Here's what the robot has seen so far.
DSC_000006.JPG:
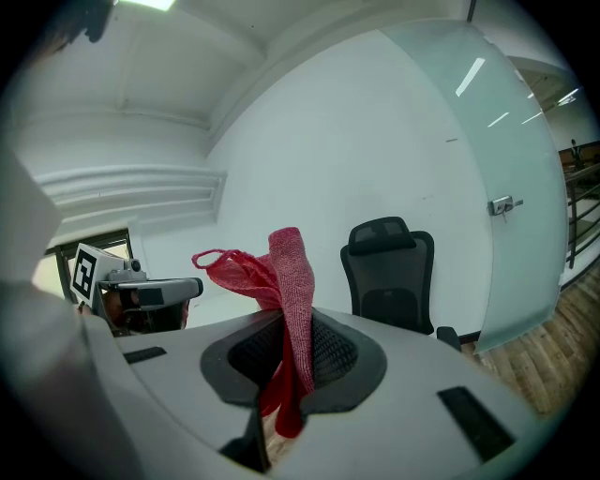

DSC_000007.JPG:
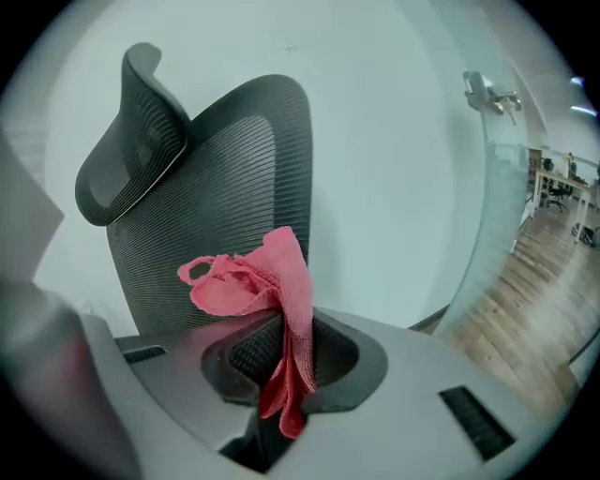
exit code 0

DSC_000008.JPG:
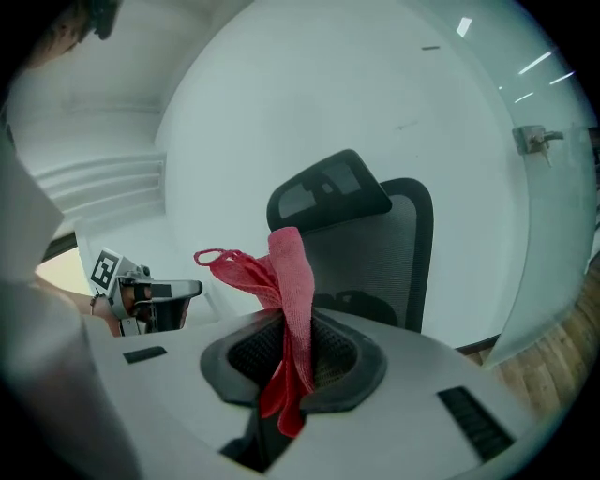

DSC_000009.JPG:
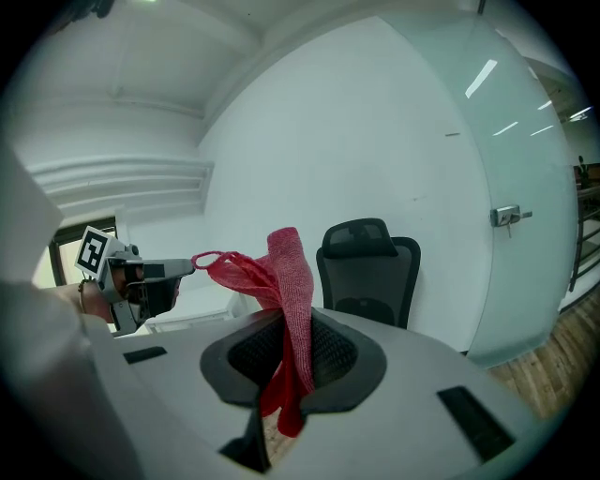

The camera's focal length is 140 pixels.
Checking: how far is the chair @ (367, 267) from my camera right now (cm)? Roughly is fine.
~63 centimeters
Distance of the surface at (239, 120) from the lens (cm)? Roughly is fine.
~105 centimeters
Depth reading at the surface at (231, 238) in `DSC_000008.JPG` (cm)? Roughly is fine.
~81 centimeters
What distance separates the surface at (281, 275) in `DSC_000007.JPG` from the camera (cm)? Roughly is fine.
~9 centimeters
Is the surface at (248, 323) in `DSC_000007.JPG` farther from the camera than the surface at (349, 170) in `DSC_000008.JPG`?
no
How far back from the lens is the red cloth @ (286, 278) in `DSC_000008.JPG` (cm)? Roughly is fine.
~9 centimeters
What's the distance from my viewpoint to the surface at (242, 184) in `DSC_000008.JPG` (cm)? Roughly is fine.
~65 centimeters
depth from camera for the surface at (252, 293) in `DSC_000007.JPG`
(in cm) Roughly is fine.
~10 centimeters
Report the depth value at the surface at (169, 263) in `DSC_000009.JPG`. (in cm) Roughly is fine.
~16 centimeters
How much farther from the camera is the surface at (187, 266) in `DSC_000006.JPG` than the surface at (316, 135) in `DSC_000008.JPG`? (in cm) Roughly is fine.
94 centimeters
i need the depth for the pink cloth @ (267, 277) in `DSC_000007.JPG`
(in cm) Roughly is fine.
~10 centimeters
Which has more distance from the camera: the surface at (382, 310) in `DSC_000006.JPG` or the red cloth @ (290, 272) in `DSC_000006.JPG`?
the surface at (382, 310) in `DSC_000006.JPG`
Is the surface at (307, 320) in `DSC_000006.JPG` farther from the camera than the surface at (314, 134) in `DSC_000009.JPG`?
no
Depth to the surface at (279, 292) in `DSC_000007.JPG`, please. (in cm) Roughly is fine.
~9 centimeters
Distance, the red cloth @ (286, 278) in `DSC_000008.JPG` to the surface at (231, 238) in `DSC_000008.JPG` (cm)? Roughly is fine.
~82 centimeters
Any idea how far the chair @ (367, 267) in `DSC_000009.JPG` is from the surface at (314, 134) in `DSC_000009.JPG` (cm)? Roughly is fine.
~82 centimeters
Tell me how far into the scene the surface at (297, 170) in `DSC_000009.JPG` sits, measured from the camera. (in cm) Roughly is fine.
~86 centimeters
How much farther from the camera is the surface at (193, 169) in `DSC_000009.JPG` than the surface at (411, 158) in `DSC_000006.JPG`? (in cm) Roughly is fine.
64 centimeters
